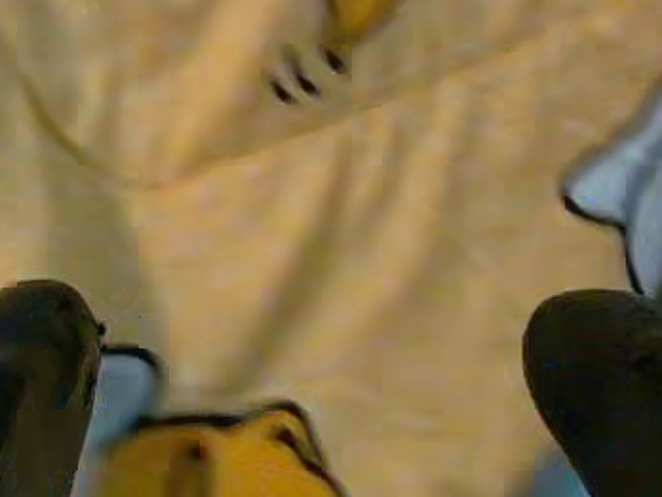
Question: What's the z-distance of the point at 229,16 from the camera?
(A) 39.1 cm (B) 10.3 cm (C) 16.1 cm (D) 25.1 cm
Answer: (A) 39.1 cm

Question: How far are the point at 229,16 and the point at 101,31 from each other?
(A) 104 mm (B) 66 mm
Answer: (B) 66 mm

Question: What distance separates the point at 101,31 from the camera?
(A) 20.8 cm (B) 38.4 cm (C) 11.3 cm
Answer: (B) 38.4 cm

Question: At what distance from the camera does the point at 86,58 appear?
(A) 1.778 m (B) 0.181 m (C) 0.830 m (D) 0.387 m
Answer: (D) 0.387 m

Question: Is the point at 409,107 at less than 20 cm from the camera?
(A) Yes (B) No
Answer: (B) No

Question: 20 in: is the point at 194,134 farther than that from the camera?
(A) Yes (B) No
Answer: (B) No

